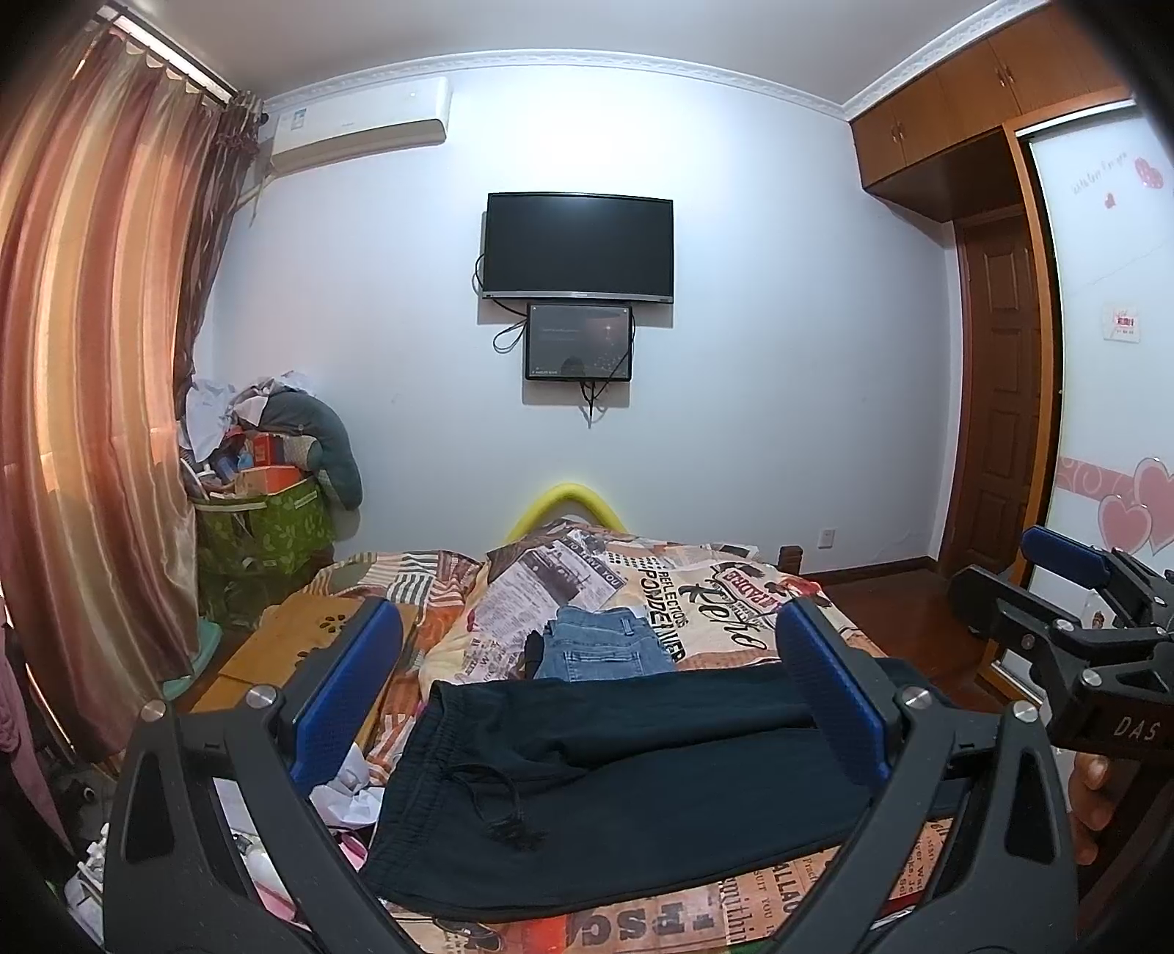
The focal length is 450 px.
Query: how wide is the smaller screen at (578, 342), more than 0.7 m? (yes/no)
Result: no
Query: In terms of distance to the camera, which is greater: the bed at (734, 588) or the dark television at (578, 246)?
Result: the dark television
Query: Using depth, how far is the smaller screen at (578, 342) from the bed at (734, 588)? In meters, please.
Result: about 1.03 m
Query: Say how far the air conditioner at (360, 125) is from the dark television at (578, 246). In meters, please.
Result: about 1.01 m
